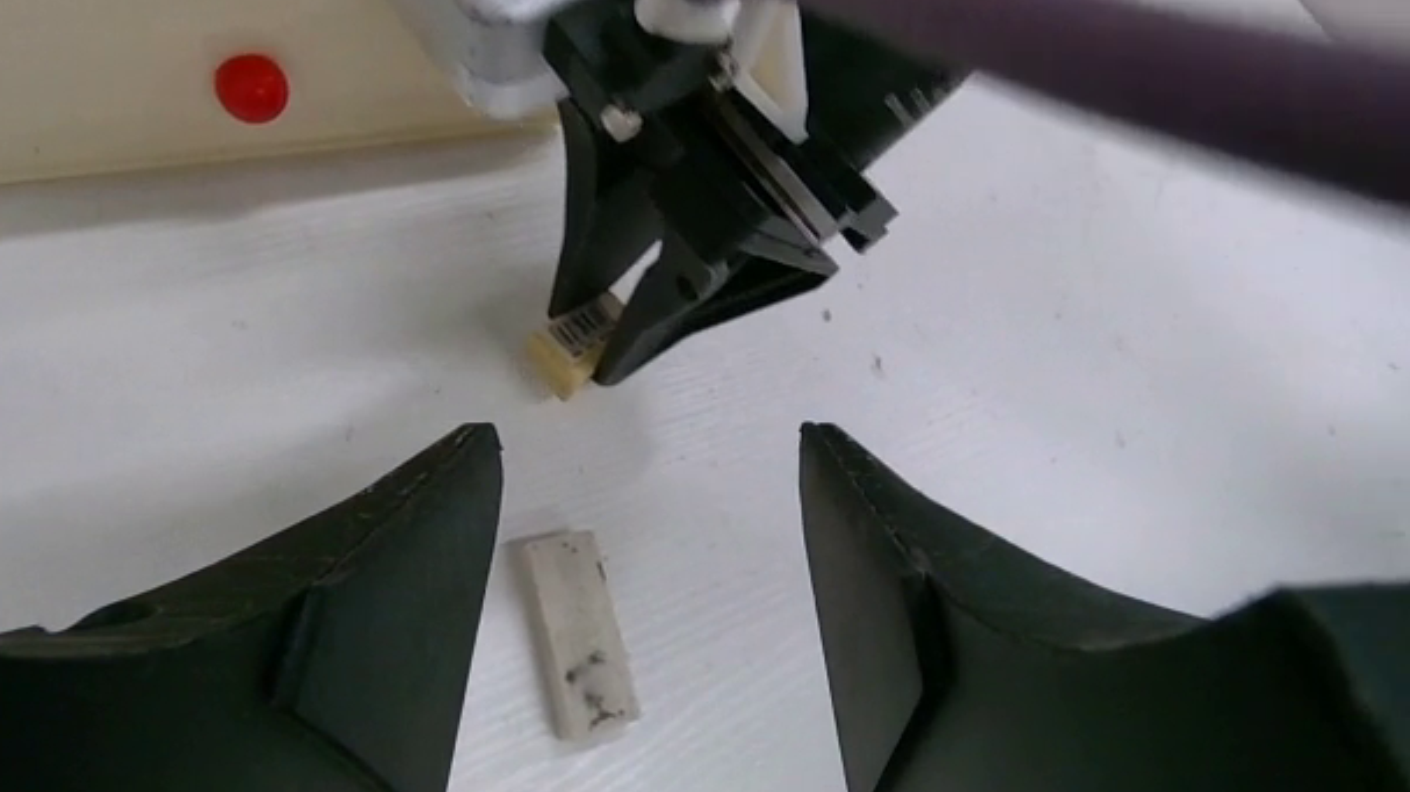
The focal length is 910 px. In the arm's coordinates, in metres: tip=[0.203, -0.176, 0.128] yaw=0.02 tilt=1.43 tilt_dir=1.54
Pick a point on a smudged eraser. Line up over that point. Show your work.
Smudged eraser: pixel (574, 632)
Going straight down, the gripper lands at: (491, 619)
Error right in the picture ≈ 0.021 m
Error up in the picture ≈ -0.004 m
Picture right, in the arm's axes = (cos(yaw), sin(yaw)) = (cos(0.02), sin(0.02)) = (1.000, 0.020)
Picture up, in the arm's axes = (-sin(yaw), cos(yaw)) = (-0.020, 1.000)
Move = error right × picture right + error up × picture up = 0.021 × (1.000, 0.020) + (-0.004) × (-0.020, 1.000) = (0.021, -0.004) m
Goal = tip + move = (0.203, -0.176) + (0.021, -0.004) = (0.224, -0.180) m
Length of the move = √(0.021² + (-0.004)²) = 0.021 m
Lined up before moving (within 0.02 m)? 0.021 ≥ 0.02, so no
